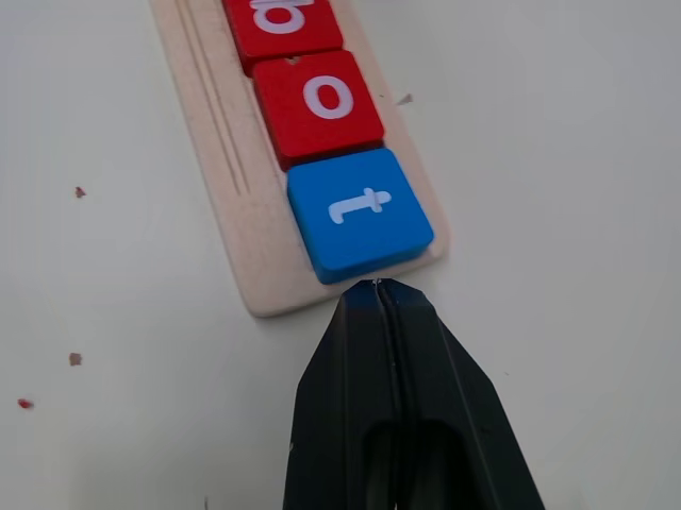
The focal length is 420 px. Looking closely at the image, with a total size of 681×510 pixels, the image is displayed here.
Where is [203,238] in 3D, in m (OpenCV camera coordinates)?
(-0.032, -0.004, 0.101)

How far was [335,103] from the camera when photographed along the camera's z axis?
10.6 centimetres

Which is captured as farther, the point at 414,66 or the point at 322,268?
the point at 414,66

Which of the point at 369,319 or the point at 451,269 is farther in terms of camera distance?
the point at 451,269

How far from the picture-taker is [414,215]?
100 millimetres

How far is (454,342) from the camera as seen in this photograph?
0.245ft

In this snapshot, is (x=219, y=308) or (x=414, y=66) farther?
(x=414, y=66)

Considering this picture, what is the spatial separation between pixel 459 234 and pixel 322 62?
0.059 meters

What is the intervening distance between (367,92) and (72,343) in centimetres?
9.2

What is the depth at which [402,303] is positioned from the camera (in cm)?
8.0

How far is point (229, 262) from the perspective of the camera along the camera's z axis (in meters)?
0.100

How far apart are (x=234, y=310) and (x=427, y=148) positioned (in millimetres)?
71

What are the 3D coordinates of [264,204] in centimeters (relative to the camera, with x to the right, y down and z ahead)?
(-1.7, -1.2, 10.2)

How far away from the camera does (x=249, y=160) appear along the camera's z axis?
104 mm

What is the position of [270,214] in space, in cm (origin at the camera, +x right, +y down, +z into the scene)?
(-1.6, -1.0, 10.2)

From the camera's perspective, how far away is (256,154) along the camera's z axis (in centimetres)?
10.4

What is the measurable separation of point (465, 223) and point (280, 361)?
6.3 cm

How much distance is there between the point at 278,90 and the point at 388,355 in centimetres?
7.1

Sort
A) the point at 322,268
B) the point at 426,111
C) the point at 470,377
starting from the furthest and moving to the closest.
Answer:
the point at 426,111, the point at 322,268, the point at 470,377

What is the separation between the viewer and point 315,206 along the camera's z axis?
3.79 inches

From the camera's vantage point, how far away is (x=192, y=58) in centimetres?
10.9

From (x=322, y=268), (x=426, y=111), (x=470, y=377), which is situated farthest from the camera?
(x=426, y=111)

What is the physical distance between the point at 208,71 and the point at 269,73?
1.7cm
